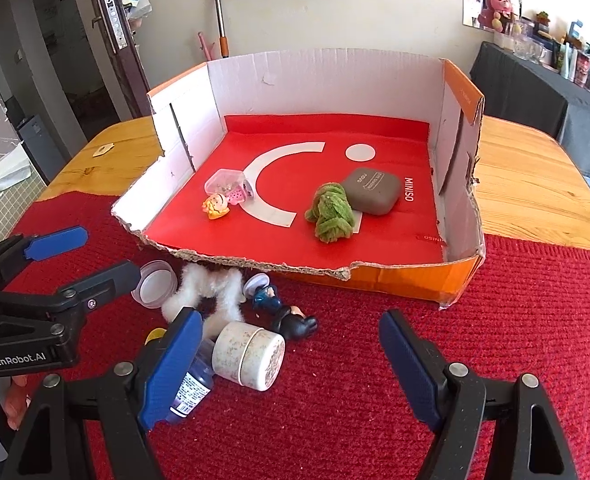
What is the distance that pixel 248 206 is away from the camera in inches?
9.73

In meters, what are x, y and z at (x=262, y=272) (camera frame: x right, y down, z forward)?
(-0.023, 0.022, 0.191)

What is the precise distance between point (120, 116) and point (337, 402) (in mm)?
2058

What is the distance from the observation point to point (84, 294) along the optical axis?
0.11 m

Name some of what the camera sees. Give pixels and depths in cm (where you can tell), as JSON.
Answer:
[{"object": "grey case", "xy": [372, 189], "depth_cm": 21.4}, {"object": "green plush", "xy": [331, 215], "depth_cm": 19.2}, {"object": "red mat", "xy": [537, 311]}, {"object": "wooden table", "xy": [528, 176]}, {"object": "open cardboard box", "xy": [457, 101]}, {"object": "clear small box", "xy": [224, 181]}]

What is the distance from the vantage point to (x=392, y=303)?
175 mm

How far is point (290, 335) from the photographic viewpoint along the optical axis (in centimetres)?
15.6

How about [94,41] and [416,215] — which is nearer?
[416,215]

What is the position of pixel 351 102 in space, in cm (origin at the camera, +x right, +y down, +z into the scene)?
(6.4, -15.3, 27.9)

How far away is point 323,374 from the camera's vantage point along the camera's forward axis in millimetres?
151

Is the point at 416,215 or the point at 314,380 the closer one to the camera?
the point at 314,380

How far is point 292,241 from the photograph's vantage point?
0.699 ft

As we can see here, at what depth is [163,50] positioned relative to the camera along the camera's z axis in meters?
1.11

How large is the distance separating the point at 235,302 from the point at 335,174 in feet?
0.53

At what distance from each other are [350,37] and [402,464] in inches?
51.72

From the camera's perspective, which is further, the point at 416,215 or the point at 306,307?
the point at 416,215

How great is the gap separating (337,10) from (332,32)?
4.37 inches

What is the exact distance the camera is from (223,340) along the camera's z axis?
0.451ft
